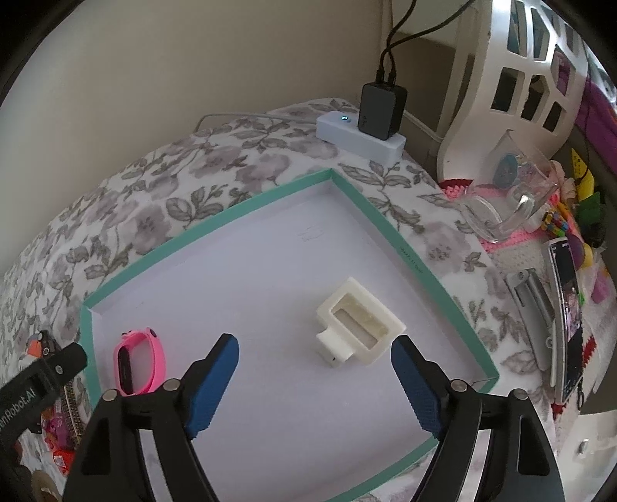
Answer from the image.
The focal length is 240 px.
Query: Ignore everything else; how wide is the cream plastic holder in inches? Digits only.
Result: 1.9
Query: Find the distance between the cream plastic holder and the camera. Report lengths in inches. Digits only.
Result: 5.7
